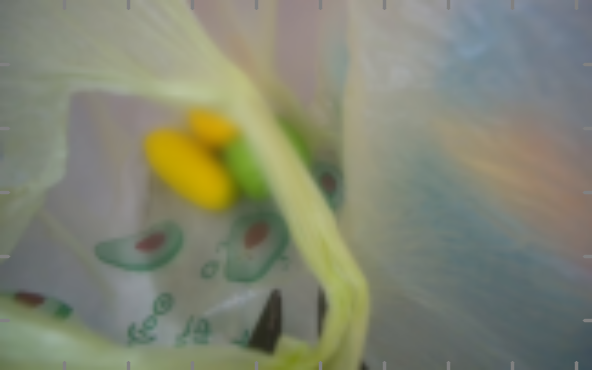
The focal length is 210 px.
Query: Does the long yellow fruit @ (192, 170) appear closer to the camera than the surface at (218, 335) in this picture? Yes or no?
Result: no
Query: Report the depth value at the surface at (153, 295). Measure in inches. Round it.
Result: That's 7 inches.
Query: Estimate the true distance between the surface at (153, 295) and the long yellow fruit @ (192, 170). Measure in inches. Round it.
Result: Best guess: 4 inches.
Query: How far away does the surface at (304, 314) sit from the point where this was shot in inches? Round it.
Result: It's 7 inches away.
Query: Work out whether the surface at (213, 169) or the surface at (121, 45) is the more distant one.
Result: The surface at (213, 169) is the farther one.
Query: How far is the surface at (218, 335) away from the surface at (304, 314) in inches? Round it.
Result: They're about 3 inches apart.
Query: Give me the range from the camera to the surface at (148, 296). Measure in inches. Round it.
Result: I'd say 7 inches.
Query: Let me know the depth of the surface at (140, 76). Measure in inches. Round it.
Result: It's roughly 3 inches from the lens.
